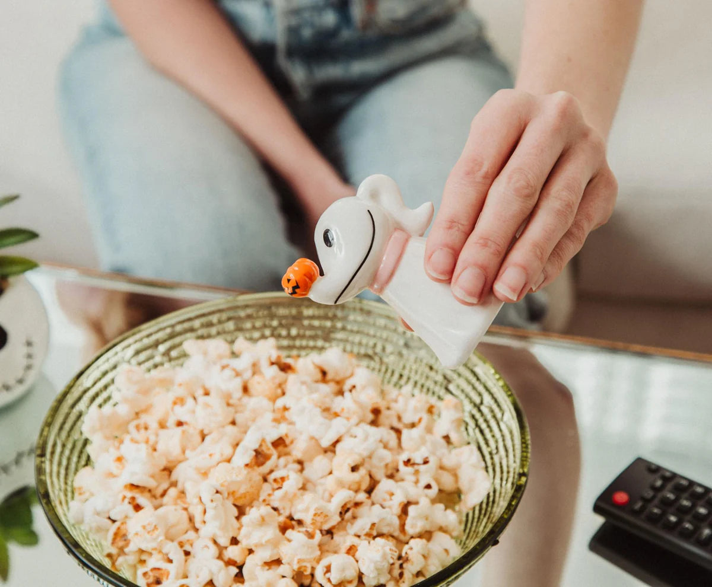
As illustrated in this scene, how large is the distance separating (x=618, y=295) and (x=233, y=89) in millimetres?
792

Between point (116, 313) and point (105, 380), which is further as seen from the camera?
point (116, 313)

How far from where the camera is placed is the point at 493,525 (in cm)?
44

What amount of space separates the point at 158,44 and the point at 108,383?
70cm

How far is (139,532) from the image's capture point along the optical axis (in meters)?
0.46

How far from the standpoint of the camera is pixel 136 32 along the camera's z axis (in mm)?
1098

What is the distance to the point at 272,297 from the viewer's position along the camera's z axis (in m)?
0.68

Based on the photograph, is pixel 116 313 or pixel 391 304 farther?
pixel 116 313

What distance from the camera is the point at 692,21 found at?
1217 millimetres

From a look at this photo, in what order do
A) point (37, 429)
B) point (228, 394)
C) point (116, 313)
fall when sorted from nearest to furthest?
1. point (228, 394)
2. point (37, 429)
3. point (116, 313)

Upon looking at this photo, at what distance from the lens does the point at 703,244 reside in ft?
3.74

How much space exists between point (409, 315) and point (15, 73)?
1.34m

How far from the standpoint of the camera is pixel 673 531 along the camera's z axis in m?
0.52

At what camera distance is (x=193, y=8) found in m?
1.09

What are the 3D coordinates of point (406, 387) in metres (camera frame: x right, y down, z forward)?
(0.05, 0.09, 0.62)

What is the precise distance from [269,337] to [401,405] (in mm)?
172

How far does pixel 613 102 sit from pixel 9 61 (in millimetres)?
1282

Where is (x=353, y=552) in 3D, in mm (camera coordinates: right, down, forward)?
(-1, 177, 463)

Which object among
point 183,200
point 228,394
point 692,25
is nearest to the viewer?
point 228,394

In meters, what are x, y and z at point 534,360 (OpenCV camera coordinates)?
(0.19, 0.07, 0.73)

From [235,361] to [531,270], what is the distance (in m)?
0.29

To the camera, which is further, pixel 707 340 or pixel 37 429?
pixel 707 340

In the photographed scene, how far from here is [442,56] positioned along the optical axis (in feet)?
3.66
